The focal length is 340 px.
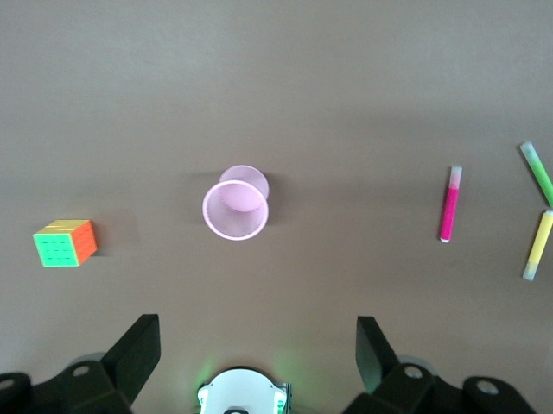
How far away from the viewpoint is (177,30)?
1.553 ft

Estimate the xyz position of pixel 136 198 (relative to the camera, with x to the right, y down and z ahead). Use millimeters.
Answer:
(-243, -20, 568)

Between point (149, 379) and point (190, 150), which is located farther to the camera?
point (149, 379)

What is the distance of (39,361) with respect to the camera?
2.318ft

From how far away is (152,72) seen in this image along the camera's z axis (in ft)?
1.622

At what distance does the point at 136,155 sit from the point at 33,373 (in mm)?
561

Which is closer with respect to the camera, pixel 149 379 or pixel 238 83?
pixel 238 83

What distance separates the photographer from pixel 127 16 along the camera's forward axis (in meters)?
0.468

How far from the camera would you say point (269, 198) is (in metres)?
0.563

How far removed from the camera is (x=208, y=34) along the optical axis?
0.475 metres

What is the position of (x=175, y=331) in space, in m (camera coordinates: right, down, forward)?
(-0.207, 0.243, 0.669)

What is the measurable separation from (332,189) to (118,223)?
375 mm

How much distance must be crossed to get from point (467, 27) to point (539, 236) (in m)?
0.369

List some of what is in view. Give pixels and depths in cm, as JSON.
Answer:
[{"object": "pink cup", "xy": [235, 203], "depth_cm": 56.0}, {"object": "pink marker", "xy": [448, 203], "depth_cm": 55.3}]

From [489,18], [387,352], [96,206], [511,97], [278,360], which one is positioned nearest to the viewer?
[387,352]

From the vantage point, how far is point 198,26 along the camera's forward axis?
471 mm

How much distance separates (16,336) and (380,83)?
84.3 centimetres

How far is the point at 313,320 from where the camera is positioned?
652 mm
